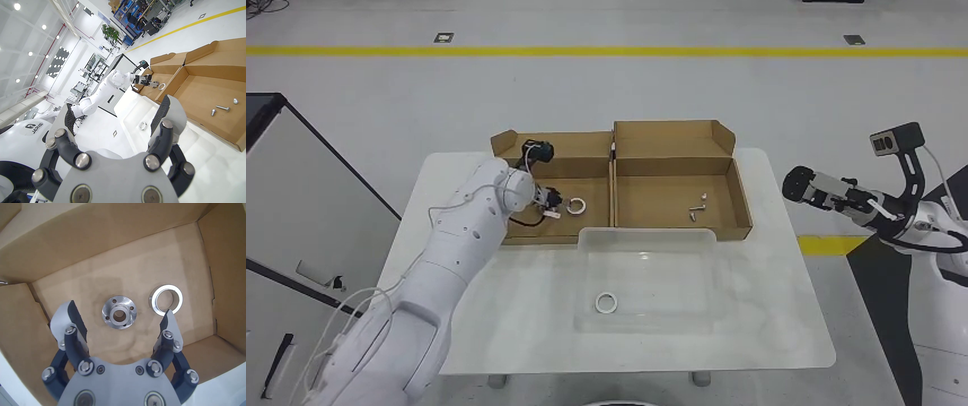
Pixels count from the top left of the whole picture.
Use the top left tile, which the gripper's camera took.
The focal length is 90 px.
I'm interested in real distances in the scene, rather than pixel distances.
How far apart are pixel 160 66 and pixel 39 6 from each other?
4.86m

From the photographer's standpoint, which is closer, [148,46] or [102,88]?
[102,88]

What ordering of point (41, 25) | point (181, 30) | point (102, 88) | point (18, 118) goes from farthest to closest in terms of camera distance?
point (18, 118)
point (41, 25)
point (181, 30)
point (102, 88)

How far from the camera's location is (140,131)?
21.45 inches

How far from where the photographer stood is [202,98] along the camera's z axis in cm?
36.8

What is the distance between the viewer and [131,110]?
21.31 inches

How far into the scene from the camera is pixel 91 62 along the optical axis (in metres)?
5.22

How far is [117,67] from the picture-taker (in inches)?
44.38

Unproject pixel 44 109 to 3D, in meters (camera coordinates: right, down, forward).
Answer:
(-4.834, 0.525, 5.271)

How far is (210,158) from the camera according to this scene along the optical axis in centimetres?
26.3

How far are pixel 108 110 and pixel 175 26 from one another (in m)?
2.97

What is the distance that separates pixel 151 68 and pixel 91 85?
498.4 cm

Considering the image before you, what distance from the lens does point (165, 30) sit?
2843 millimetres

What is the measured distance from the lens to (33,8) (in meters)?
2.50

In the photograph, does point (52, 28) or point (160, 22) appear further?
point (52, 28)

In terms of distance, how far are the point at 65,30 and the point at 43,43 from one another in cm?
142.9

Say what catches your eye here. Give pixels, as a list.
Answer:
- bolts (223,109)

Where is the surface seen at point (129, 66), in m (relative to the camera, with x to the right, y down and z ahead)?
(0.064, -0.441, 1.182)
